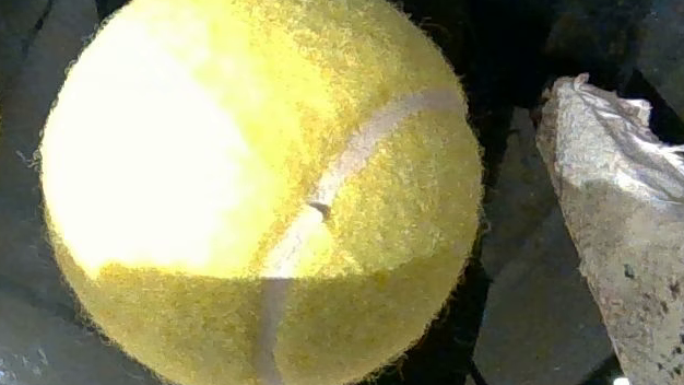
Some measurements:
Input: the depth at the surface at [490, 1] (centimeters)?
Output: 13.3 centimeters
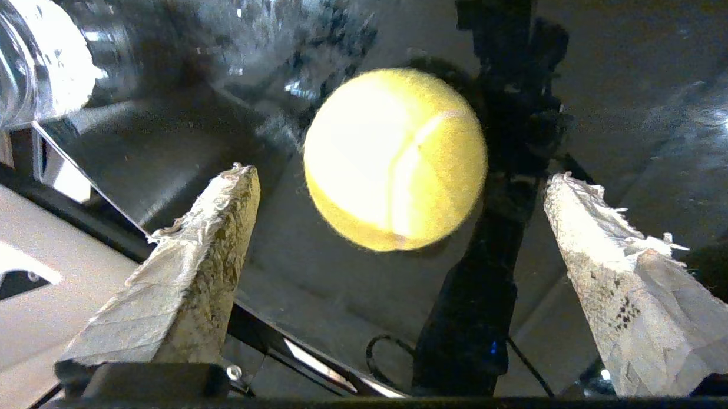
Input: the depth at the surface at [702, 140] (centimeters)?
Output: 14.1 centimeters
